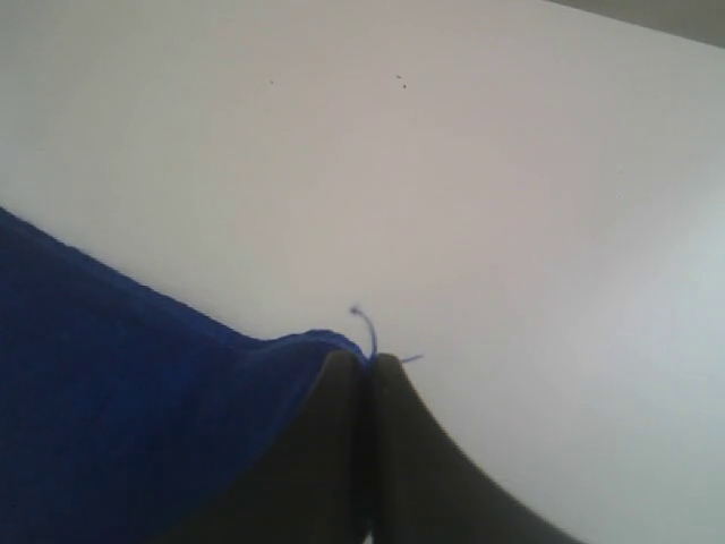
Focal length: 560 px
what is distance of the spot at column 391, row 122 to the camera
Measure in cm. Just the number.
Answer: 25.8
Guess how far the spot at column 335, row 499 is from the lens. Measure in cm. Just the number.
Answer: 6.7
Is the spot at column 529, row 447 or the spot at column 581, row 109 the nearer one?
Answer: spot at column 529, row 447
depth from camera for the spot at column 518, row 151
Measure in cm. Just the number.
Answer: 25.7
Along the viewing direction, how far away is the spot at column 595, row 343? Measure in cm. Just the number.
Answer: 21.3
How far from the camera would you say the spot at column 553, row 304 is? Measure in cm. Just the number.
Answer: 21.9
